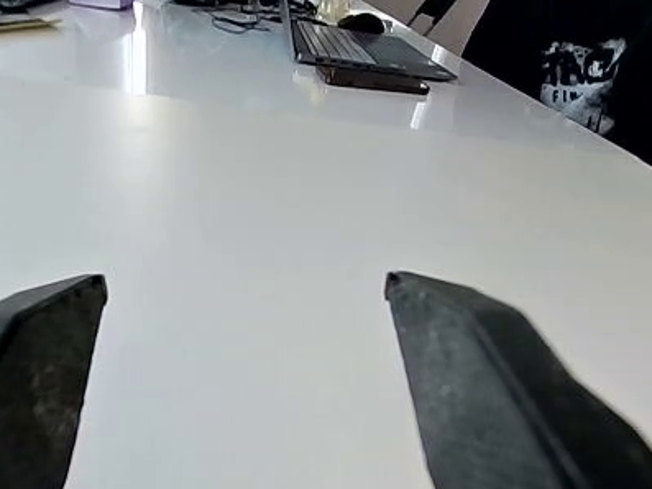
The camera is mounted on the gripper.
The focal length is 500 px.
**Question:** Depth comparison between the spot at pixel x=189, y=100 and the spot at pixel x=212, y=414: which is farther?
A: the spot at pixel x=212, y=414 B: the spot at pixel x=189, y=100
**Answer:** B

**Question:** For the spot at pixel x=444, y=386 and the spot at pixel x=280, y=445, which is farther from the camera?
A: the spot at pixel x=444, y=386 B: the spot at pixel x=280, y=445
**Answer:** B

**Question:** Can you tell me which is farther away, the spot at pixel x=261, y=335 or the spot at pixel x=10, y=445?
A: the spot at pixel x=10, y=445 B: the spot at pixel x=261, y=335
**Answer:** B

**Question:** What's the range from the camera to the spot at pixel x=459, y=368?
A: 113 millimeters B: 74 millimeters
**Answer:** B

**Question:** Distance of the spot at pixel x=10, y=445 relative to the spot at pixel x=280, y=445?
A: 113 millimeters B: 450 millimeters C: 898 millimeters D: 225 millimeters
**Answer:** A

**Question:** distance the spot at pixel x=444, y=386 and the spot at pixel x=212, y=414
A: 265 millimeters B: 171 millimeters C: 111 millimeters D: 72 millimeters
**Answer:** C

